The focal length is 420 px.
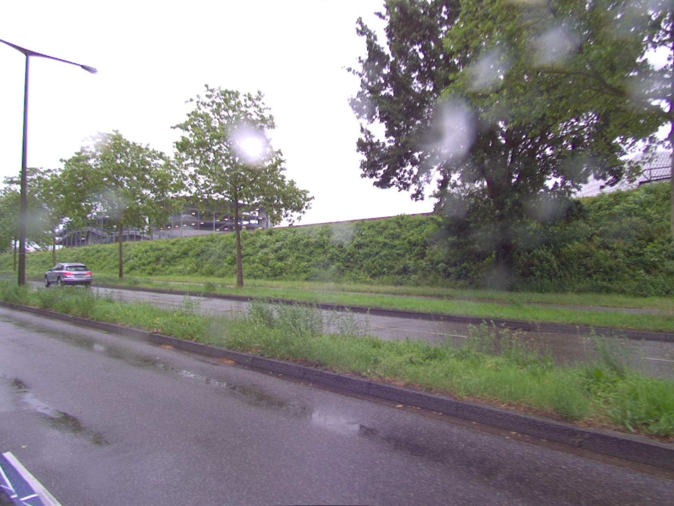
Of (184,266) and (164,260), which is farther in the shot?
(164,260)

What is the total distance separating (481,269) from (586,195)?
28.8 ft

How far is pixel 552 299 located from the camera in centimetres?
1745

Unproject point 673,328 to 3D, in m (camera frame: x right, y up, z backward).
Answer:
(7.43, -1.62, -9.46)

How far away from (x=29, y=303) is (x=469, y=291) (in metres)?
20.5

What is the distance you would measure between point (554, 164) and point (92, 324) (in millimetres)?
19968

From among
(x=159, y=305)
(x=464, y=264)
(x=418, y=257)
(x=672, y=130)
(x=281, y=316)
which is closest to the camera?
(x=281, y=316)

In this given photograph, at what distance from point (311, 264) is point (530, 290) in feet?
59.7

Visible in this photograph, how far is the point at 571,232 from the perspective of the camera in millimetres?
22494

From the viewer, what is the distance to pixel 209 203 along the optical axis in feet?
84.4

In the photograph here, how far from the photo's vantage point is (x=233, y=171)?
2060 centimetres

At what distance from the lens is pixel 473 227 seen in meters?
19.7

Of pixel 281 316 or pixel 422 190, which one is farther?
pixel 422 190

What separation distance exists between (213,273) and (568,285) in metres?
33.2

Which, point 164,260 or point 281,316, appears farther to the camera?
point 164,260

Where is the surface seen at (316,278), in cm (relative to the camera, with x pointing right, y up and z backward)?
(-166, -197, -3331)

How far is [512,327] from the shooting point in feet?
36.6

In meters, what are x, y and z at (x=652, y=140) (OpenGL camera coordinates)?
(10.37, 3.60, -14.04)

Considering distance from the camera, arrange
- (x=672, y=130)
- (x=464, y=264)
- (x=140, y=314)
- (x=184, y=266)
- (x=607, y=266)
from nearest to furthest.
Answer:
(x=140, y=314) → (x=672, y=130) → (x=607, y=266) → (x=464, y=264) → (x=184, y=266)

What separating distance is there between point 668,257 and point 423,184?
40.5 ft

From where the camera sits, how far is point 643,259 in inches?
843

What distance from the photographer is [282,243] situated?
135ft

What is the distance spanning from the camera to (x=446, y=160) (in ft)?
62.9
